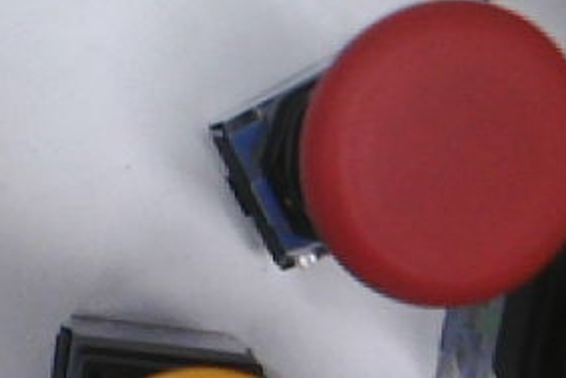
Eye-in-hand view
Compute the depth of the red button @ (448, 149) in camera coordinates.
Answer: Approximately 4.9 in.
Edge to edge, how wide is the red button @ (448, 149)?
Answer: Maybe 1.5 in.
